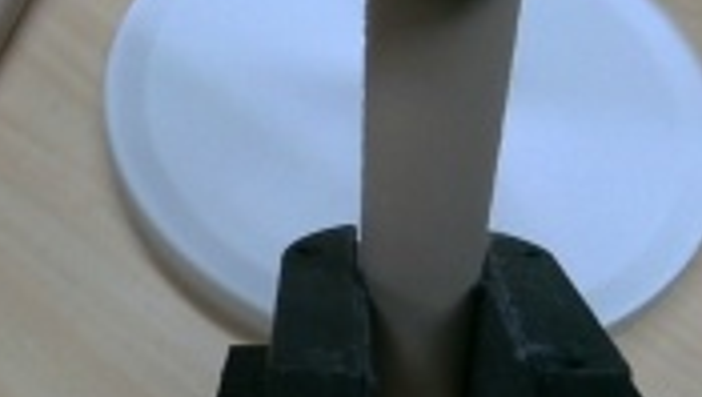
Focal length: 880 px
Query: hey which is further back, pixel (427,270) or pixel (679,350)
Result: Looks like pixel (679,350).
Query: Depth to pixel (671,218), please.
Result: Approximately 10.8 inches.
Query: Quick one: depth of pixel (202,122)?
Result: Estimated at 10.9 inches.
